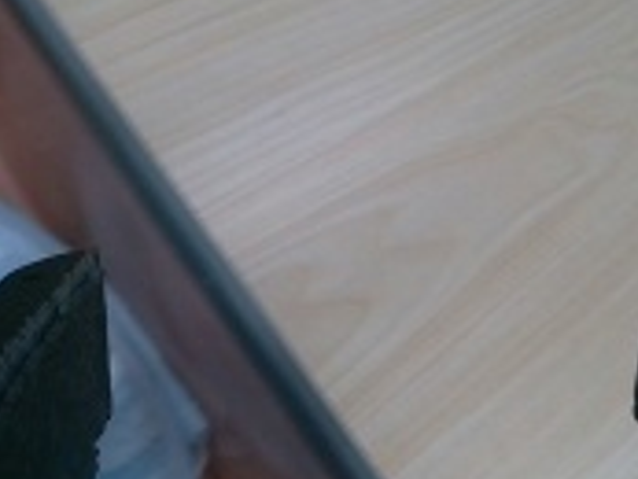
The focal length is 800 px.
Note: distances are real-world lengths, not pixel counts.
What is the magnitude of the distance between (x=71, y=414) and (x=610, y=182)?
0.903 ft

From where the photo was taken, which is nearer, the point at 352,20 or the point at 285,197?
the point at 285,197

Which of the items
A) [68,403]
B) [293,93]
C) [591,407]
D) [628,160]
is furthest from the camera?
[628,160]

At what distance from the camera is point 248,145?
0.28 metres

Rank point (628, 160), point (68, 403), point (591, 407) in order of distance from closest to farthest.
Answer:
1. point (68, 403)
2. point (591, 407)
3. point (628, 160)

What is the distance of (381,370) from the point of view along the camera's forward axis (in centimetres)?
25.7

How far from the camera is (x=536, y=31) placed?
344 millimetres

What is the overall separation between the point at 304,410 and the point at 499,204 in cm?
16.6

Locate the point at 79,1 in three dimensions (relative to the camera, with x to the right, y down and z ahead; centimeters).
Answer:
(-8.7, -8.7, 29.0)

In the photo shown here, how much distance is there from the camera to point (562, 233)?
300 millimetres

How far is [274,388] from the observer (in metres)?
0.16

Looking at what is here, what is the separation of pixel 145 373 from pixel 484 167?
165mm

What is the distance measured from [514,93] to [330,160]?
0.09 m

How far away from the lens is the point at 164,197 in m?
0.17

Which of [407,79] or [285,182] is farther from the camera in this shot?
[407,79]

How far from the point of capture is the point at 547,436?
262mm

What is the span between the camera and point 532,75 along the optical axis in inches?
13.04

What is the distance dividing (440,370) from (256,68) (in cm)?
12.9

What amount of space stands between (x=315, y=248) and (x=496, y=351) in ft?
0.23

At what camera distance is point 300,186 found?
0.28 m

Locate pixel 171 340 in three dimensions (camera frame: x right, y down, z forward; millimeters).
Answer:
(-36, 25, 194)

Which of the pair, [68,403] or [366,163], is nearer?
[68,403]

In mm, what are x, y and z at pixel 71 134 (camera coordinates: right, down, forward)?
(-59, -25, 190)
